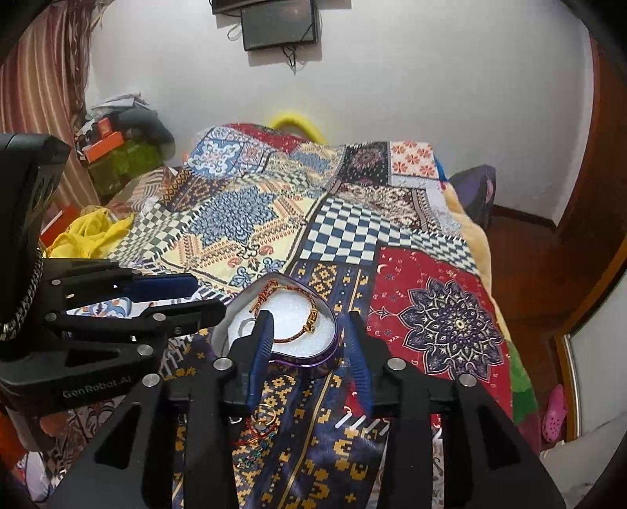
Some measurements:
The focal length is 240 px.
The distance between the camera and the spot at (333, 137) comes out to 1265 mm.
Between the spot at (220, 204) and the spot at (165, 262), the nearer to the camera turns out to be the spot at (165, 262).
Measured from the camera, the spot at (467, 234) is 367 mm away.
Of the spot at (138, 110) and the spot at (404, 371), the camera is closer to the spot at (404, 371).
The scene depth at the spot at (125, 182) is 1199 mm.
